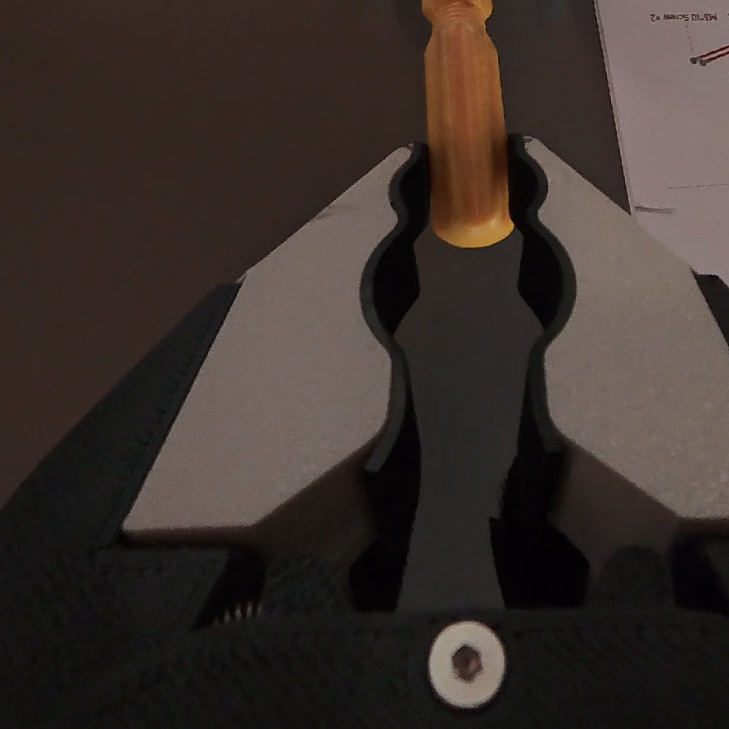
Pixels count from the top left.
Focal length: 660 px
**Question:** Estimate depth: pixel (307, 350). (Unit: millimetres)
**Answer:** about 87 millimetres

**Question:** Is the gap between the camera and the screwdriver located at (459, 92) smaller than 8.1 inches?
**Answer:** yes

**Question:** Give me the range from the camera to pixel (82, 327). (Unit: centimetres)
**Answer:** about 16.9 centimetres

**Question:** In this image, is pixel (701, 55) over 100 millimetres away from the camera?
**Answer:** yes

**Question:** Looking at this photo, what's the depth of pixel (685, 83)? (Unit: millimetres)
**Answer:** about 172 millimetres

